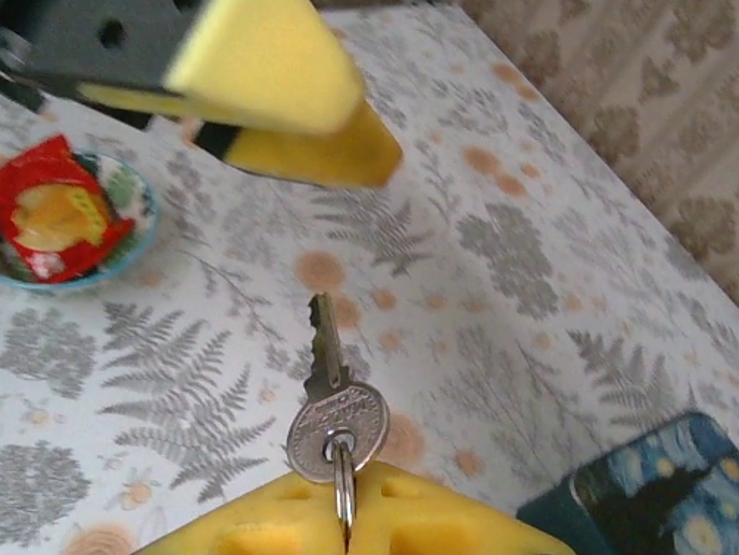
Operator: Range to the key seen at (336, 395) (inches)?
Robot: About 3.6 inches from the camera.
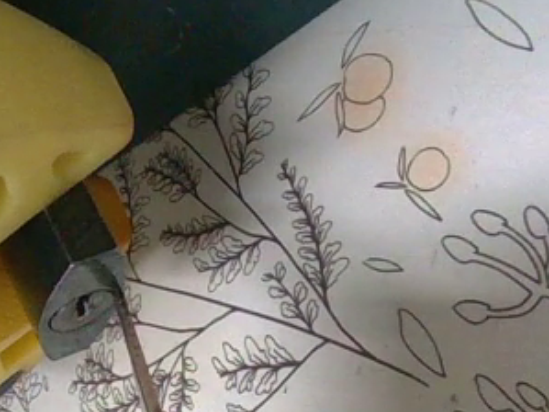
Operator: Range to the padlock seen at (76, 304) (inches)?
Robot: About 3.9 inches from the camera.
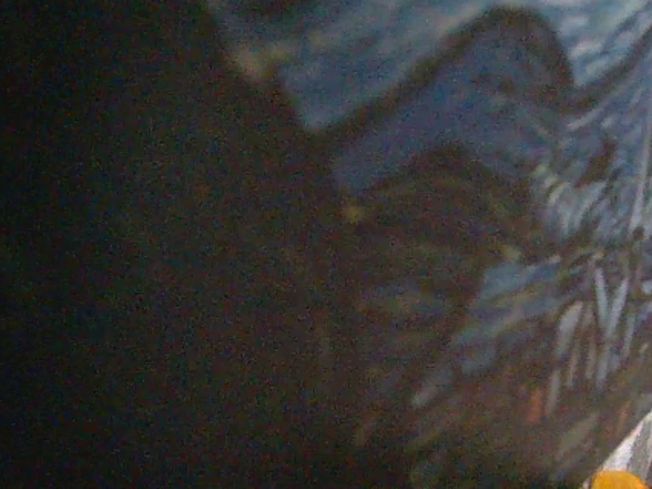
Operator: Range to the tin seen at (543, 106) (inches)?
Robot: About 1.9 inches from the camera.
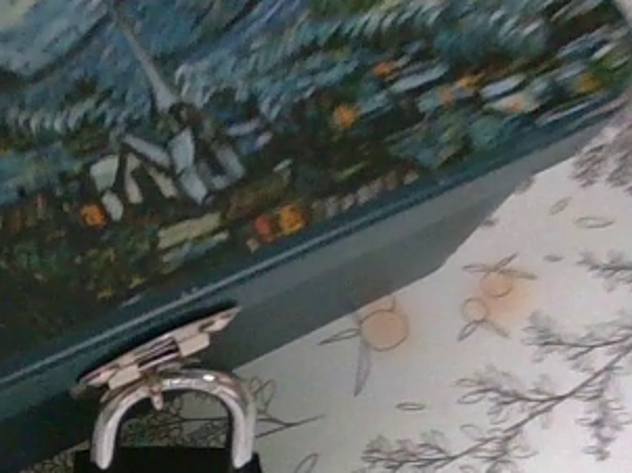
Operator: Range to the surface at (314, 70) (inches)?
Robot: About 4.4 inches from the camera.
